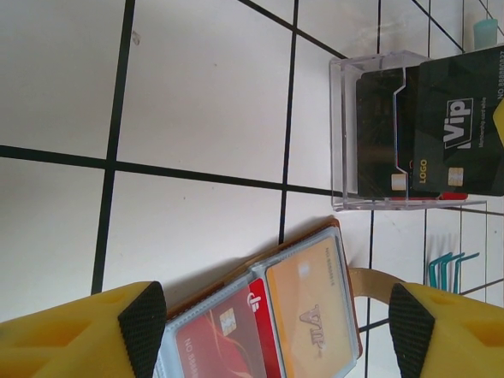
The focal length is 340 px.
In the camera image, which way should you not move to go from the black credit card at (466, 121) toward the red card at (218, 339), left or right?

right

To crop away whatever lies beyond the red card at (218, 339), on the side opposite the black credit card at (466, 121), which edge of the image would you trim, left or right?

left

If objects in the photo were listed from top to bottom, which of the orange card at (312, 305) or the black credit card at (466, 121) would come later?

the orange card

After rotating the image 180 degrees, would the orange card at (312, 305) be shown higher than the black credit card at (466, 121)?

yes

